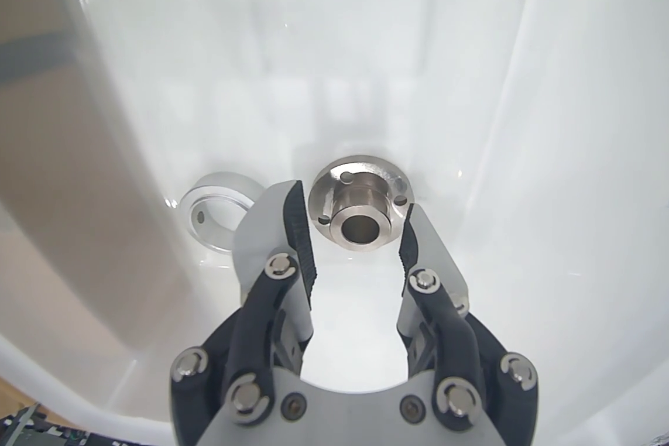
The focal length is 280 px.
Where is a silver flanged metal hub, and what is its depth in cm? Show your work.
Position in the image: (363, 191)
Edges: (342, 247), (376, 157)
Span in pixels = √((376 - 342)² + (247 - 157)²) = 96 px
Real span ≈ 4.6 cm
Distance = focal length · real span / span in pixels = 280 · 4.6 / 96 = 13.4 cm
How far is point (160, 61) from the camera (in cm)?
11.1
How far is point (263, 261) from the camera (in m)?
0.088
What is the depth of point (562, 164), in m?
0.137
